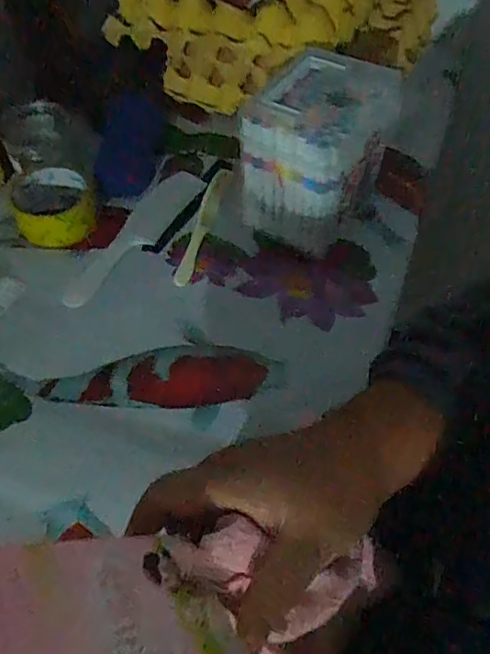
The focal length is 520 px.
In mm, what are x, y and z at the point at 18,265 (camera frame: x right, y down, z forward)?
(-244, -66, 558)

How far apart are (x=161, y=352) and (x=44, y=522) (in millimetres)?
177

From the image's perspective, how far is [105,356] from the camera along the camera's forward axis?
1.633 ft

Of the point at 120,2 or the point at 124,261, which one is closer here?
the point at 124,261

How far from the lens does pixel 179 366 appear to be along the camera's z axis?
49.0 centimetres

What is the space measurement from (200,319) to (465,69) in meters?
0.37

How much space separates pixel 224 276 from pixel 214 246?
4.1cm

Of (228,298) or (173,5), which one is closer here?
(228,298)

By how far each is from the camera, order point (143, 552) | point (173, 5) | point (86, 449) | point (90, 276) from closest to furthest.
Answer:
point (143, 552)
point (86, 449)
point (90, 276)
point (173, 5)

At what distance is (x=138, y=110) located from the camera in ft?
2.19

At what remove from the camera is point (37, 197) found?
0.59 metres

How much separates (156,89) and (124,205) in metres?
0.18

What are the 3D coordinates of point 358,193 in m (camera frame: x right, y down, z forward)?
(0.106, -0.125, 0.486)

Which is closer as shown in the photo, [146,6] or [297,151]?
[297,151]

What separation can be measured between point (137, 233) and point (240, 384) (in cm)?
22.6

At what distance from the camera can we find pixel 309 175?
1.599ft

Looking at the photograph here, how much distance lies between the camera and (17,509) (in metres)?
0.41

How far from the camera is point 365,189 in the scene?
0.48 m

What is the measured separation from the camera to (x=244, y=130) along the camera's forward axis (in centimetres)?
48.7

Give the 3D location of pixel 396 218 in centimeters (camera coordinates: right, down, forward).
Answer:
(14.8, -10.6, 50.7)

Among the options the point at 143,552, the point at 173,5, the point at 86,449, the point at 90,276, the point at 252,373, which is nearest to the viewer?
the point at 143,552

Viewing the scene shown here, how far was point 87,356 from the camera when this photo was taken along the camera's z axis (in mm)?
498

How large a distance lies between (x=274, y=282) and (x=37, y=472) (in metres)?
0.29
